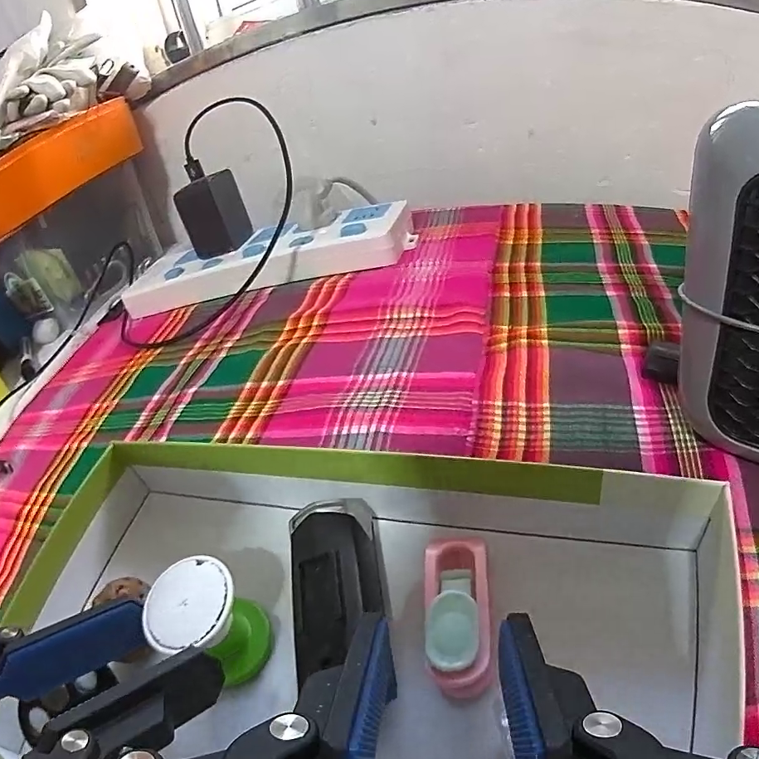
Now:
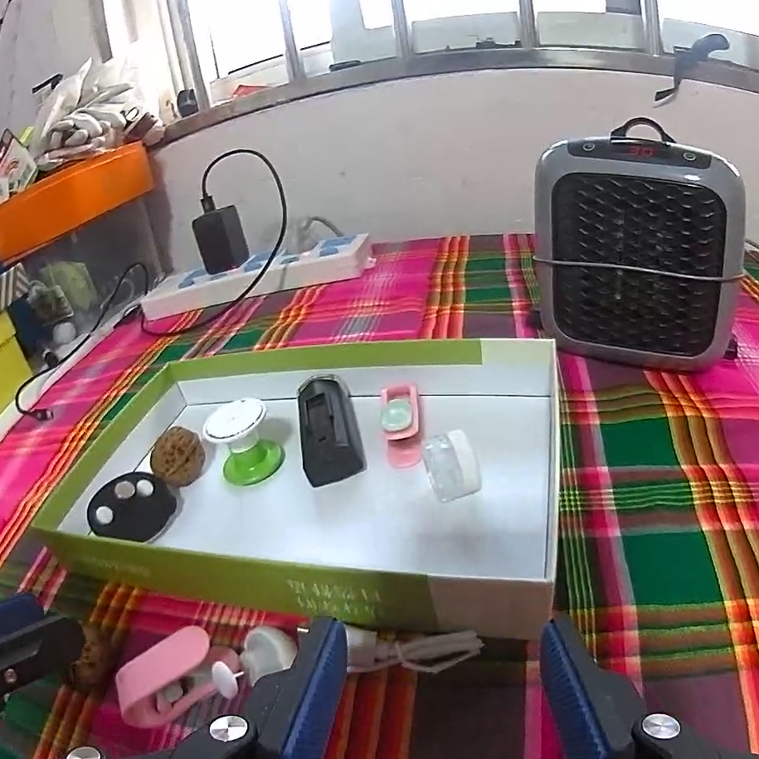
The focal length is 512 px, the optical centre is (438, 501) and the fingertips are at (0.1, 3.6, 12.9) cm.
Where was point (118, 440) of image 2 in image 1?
[62, 558]
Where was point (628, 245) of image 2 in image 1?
out of view
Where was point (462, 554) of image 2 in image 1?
out of view
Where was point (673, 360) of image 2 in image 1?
out of view
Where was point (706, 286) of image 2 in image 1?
out of view
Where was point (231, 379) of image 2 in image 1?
[201, 473]
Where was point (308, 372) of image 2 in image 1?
[308, 486]
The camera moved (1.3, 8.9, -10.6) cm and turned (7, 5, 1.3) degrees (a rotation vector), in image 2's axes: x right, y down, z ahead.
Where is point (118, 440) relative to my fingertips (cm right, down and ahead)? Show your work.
Match in image 1: (62, 558)
Lens distortion: too large to triangulate
Depth by eye ~ 25.1 cm
Right of the camera ~ -18.4 cm
Down from the camera ~ -3.5 cm
Offset = (right, down, depth) - fingertips = (-18.4, -3.5, 25.1) - (0.1, 3.6, 12.9) = (-18.5, -7.1, 12.2) cm
If I closed now, would that point be between the fingertips? no
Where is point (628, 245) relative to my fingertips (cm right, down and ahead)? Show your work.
Match in image 1: out of view, so can't triangulate
Depth by eye ~ 22.8 cm
Right of the camera ~ 9.8 cm
Down from the camera ~ -13.2 cm
Offset = (right, down, depth) - fingertips = (9.8, -13.2, 22.8) - (0.1, 3.6, 12.9) = (9.7, -16.8, 9.9) cm
If I closed now, would that point be between the fingertips? no
